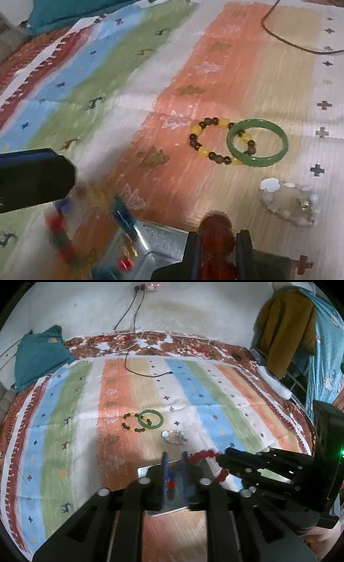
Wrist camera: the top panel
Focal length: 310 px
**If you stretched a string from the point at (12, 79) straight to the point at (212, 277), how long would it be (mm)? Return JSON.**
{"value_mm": 693}

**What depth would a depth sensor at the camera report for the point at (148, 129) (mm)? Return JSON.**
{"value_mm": 415}

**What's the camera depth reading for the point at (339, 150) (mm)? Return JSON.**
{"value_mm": 323}

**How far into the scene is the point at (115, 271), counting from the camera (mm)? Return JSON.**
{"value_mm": 233}

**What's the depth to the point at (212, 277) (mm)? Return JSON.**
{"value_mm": 107}

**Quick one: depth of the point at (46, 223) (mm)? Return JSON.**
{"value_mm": 337}

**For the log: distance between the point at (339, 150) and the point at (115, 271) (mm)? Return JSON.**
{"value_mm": 273}

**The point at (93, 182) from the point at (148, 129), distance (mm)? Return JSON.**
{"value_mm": 103}

